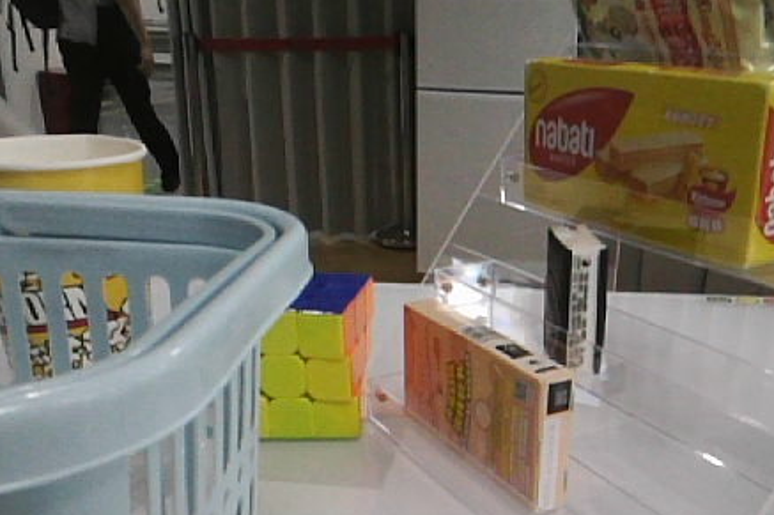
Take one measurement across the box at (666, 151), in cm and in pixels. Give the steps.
Actual size ≈ 9.2 cm
Edges: (660, 245), (672, 68)
Size in pixels = sqrt((672 - 660)^2 + (245 - 68)^2) = 177 px
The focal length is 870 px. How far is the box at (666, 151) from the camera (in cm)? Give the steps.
Distance = focal length * actual size / size in pixels = 870 * 9.2 / 177 = 45.2 cm
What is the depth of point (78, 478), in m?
0.210
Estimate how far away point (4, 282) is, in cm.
38.9
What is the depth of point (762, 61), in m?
0.473
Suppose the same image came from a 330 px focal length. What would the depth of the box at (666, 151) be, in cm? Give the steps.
Distance = focal length * actual size / size in pixels = 330 * 9.2 / 177 = 17.2 cm
